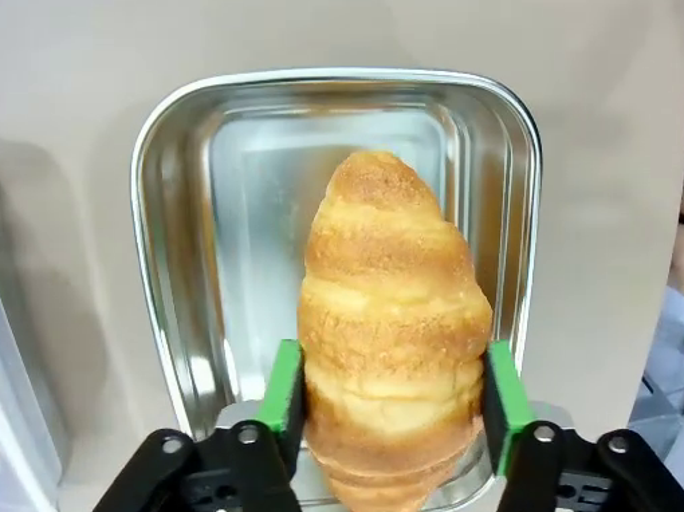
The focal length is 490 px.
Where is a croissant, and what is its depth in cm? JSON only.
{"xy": [393, 315], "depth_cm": 12.0}
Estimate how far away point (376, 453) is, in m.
0.119
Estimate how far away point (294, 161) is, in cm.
19.0
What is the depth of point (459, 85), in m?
0.140
